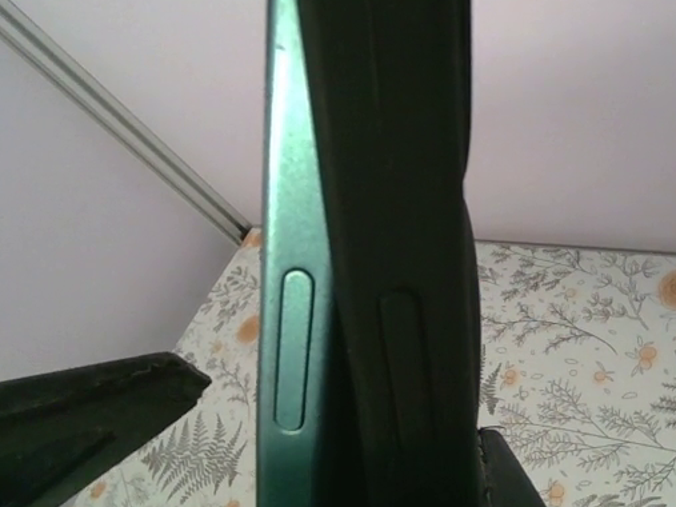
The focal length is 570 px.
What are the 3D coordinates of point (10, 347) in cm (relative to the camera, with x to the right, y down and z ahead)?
(-37.4, 10.9, 72.3)

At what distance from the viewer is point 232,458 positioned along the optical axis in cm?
62.0

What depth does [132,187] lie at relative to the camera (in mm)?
809

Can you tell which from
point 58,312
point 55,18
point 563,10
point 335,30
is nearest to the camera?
point 335,30

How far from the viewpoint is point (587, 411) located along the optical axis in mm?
427

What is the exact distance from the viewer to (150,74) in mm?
664

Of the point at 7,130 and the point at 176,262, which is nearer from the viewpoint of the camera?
the point at 7,130

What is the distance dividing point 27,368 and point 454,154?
0.801 m

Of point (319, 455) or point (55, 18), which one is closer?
point (319, 455)

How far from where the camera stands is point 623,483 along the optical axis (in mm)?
381

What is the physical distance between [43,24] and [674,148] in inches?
25.98

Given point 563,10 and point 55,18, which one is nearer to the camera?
point 563,10

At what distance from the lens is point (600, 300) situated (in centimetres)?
47.6

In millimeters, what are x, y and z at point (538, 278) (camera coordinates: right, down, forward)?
(192, 24, 528)

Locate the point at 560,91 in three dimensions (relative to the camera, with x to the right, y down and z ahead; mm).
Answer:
(156, -114, 385)

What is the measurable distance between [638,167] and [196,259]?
2.109 feet

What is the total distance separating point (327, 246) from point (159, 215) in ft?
2.697

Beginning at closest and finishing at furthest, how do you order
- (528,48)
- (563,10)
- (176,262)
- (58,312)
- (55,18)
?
1. (563,10)
2. (528,48)
3. (55,18)
4. (58,312)
5. (176,262)

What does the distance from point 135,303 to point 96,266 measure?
72 mm

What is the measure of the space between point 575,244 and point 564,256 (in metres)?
0.018

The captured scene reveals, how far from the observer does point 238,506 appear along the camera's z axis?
0.577 m

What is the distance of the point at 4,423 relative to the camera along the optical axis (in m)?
0.103

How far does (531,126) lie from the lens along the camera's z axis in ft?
1.404
